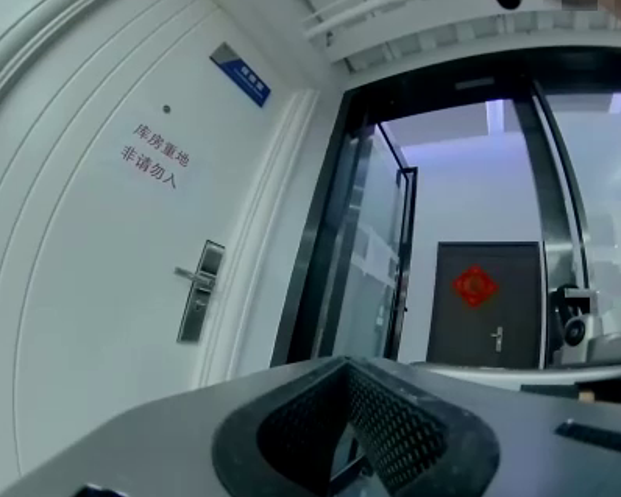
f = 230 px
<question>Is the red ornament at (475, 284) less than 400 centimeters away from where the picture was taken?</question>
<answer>Yes.</answer>
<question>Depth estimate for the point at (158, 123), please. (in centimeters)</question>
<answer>58.9 centimeters.</answer>
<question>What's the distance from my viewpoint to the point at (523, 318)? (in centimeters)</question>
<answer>216.8 centimeters.</answer>
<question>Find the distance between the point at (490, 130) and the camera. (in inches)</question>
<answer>119.3 inches.</answer>
